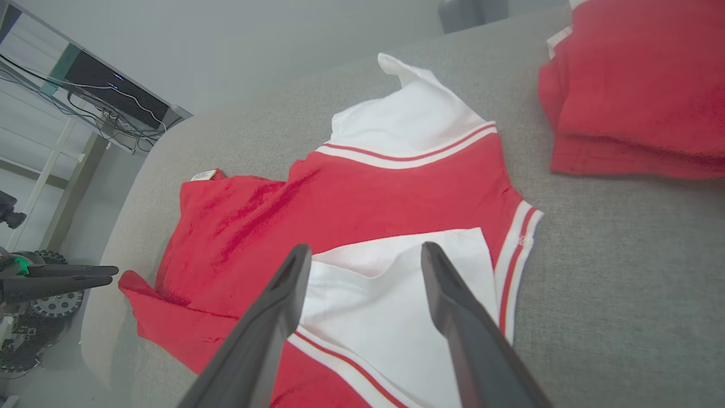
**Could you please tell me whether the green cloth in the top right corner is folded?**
It's red, not green, and it looks folded.

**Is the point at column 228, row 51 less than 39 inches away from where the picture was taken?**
Yes.

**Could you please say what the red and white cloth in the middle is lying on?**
A grey tabletop

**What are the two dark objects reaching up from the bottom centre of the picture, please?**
Gripper fingers

